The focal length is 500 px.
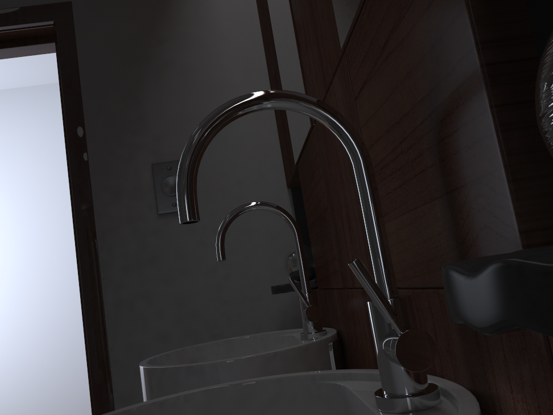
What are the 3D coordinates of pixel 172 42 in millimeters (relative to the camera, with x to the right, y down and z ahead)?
(-344, -542, 1659)

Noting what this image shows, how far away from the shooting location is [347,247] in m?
0.84

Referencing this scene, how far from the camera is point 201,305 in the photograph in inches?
60.2

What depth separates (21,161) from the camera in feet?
10.3

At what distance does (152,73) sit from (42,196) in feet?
6.08

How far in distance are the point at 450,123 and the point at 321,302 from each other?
0.88 metres

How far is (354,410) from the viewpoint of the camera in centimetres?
54

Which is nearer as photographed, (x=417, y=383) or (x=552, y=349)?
(x=552, y=349)

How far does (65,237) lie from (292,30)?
2.51 metres

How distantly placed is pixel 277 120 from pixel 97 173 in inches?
23.2

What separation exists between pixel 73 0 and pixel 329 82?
1252mm

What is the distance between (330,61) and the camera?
0.76m

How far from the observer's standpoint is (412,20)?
44 cm

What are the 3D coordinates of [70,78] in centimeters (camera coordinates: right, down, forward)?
(-66, -41, 162)

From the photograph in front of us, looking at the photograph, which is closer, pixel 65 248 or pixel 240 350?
pixel 240 350

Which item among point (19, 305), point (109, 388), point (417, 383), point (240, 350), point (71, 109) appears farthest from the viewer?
point (19, 305)

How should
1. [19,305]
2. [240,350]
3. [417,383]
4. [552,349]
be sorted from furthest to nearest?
1. [19,305]
2. [240,350]
3. [417,383]
4. [552,349]

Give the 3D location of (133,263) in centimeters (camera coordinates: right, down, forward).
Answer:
(-44, 17, 154)

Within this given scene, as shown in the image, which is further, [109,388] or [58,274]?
[58,274]

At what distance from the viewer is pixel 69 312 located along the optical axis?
3022 millimetres

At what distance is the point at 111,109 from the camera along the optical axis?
161 cm

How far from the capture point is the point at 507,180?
0.33 m

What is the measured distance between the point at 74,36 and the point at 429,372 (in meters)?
1.56
